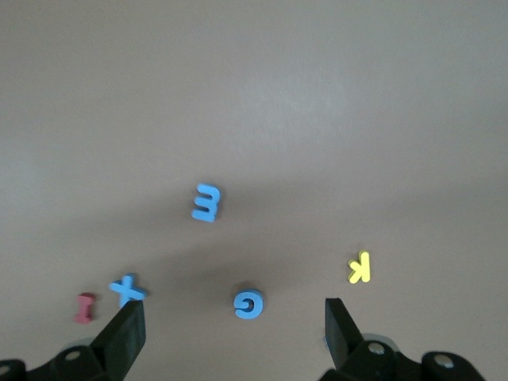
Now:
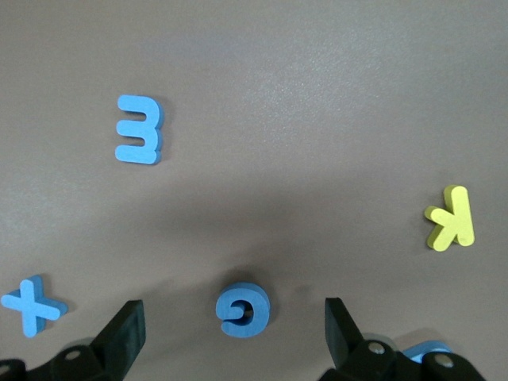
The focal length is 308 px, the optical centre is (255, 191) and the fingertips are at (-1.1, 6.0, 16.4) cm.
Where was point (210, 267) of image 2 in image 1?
[233, 279]
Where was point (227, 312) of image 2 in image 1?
[240, 304]
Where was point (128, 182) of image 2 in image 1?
[195, 230]
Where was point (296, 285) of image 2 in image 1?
[278, 293]
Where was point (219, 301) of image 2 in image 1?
[236, 298]
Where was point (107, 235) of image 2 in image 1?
[177, 256]
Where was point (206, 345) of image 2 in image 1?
[225, 321]
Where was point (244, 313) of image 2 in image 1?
[249, 305]
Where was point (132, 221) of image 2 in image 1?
[194, 250]
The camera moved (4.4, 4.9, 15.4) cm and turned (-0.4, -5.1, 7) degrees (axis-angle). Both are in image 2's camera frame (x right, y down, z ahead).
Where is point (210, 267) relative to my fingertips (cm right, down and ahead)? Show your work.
Same point in image 1: (233, 279)
Lens distortion: small
With the camera's turn undone = (233, 279) rotated by (0.4, 5.1, -7) degrees = (271, 277)
Shift in x = 271 - 210 = 61 px
Pixels from centre = 271 - 255 = 16 px
Depth = (focal length · move right - pixels from centre · move ahead) / shift = (308 · 4.4 - 16 · 15.4) / 61 = (1355.2 - 246.4) / 61 = 1108.8 / 61 = 18.2 cm
Right of the camera = (x - centre x) · depth / focal length = (210 - 255) · 18.2 / 308 = -2.7 cm
Down from the camera = (y - centre y) · depth / focal length = (267 - 191) · 18.2 / 308 = 4.5 cm
From the fingertips = (right, down, depth) - fingertips = (-2.7, 4.5, 18.2) - (-1.1, 6.0, 16.4) = (-1.6, -1.5, 1.8) cm
Between the fingers? no
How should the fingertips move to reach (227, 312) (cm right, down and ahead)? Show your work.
Same point in image 1: (240, 304)
Lens distortion: small
With the camera's turn undone = (240, 304) rotated by (0.4, 5.1, -7) degrees = (281, 301)
Shift in x = 281 - 227 = 54 px
Pixels from centre = 281 - 255 = 26 px
Depth = (focal length · move right - pixels from centre · move ahead) / shift = (308 · 4.4 - 26 · 15.4) / 54 = (1355.2 - 400.4) / 54 = 954.8 / 54 = 17.7 cm
Right of the camera = (x - centre x) · depth / focal length = (227 - 255) · 17.7 / 308 = -1.6 cm
Down from the camera = (y - centre y) · depth / focal length = (312 - 191) · 17.7 / 308 = 7.0 cm
From the fingertips = (right, down, depth) - fingertips = (-1.6, 7.0, 17.7) - (-1.1, 6.0, 16.4) = (-0.5, 1.0, 1.3) cm
Between the fingers? maybe
